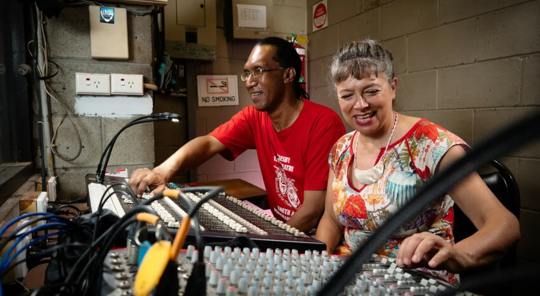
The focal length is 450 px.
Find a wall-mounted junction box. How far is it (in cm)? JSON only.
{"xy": [108, 32], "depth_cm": 177.4}
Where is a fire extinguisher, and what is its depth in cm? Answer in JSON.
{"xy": [301, 54], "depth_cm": 277.7}
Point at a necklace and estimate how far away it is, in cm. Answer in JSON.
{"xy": [378, 167], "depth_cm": 128.1}
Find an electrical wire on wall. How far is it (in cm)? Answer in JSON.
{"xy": [50, 93], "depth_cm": 174.6}
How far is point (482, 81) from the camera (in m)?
1.71
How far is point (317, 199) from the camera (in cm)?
157.9
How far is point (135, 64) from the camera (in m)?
1.85
